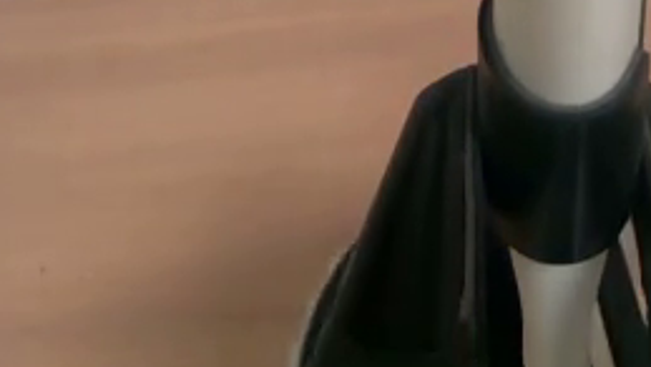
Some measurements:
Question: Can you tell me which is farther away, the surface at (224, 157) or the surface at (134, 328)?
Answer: the surface at (224, 157)

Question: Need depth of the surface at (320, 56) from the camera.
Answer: 58.0cm

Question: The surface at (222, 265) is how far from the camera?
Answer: 46.4cm

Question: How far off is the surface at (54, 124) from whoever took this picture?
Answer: 55.9cm

